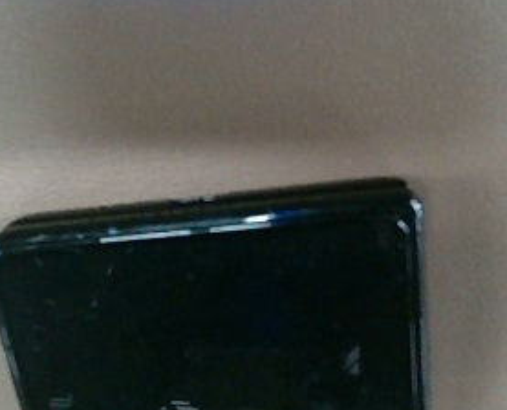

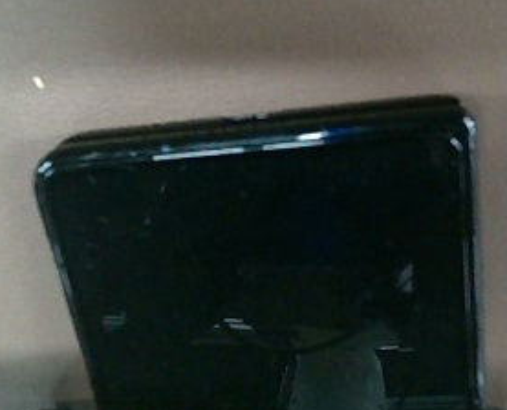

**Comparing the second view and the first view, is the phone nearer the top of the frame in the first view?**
No

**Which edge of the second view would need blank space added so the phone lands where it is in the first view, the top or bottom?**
Top

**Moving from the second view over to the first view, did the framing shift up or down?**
Up

